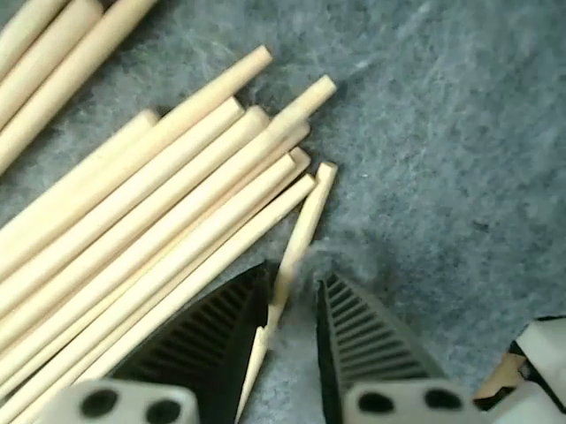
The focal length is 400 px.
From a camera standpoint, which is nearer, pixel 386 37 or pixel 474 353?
pixel 386 37

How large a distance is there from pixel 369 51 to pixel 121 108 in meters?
0.059

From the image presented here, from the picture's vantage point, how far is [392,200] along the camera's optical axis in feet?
0.363

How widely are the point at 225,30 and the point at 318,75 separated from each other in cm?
2.3

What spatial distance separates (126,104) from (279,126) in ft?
0.120

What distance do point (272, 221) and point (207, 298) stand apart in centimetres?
2.7

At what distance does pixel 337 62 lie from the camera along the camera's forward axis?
93 mm

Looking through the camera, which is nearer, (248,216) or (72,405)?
(72,405)

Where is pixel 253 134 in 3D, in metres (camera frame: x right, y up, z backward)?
(-0.007, 0.018, -0.094)

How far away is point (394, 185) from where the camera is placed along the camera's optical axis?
0.356 feet

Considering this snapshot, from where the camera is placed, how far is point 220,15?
0.286ft

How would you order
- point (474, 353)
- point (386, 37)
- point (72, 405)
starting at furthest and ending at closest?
point (474, 353)
point (386, 37)
point (72, 405)

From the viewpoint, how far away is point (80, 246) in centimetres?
10.8

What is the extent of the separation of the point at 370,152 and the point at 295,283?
0.045 m

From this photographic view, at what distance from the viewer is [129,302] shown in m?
0.117

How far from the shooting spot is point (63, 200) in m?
0.102

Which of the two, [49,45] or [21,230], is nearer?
[49,45]

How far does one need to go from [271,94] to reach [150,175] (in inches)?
1.41

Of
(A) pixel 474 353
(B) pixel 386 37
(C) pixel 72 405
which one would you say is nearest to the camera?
(C) pixel 72 405

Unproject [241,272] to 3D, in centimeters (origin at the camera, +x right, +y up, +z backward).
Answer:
(-1.2, -1.8, -11.8)

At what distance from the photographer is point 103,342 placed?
0.407 feet

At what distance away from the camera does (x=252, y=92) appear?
95 millimetres

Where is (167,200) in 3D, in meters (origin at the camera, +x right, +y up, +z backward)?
(-0.030, 0.003, -0.103)
